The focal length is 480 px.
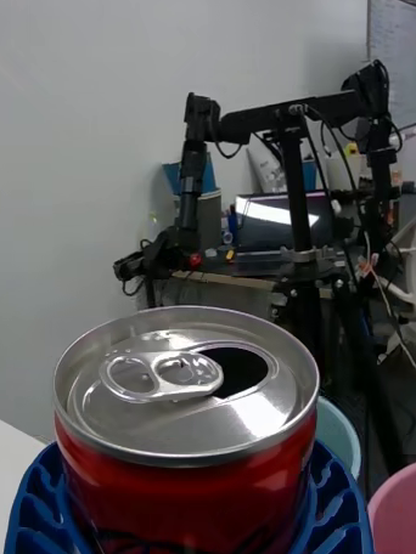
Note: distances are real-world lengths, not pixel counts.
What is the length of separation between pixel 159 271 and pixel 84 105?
98.9 cm

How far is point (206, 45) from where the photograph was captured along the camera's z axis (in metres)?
2.073

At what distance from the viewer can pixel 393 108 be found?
3.473 meters

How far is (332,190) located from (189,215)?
83.58 inches

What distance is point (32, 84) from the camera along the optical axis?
1409 mm

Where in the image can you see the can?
(190, 436)

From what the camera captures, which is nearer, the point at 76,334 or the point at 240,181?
the point at 76,334

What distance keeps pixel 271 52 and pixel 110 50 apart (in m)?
1.192

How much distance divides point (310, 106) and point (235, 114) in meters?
0.117

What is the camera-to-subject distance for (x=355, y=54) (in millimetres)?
3519

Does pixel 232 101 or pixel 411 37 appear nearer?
pixel 232 101

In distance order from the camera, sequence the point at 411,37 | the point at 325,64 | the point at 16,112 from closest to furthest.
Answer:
1. the point at 16,112
2. the point at 325,64
3. the point at 411,37

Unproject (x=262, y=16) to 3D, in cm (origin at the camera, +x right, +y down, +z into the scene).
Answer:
(27.1, -131.4, 241.9)

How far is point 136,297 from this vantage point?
1.895m

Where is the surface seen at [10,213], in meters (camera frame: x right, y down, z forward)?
(-0.589, -0.191, 1.396)

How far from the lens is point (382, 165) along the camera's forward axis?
0.833 metres

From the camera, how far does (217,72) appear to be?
2.161 m

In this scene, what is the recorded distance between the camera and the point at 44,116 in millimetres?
1456
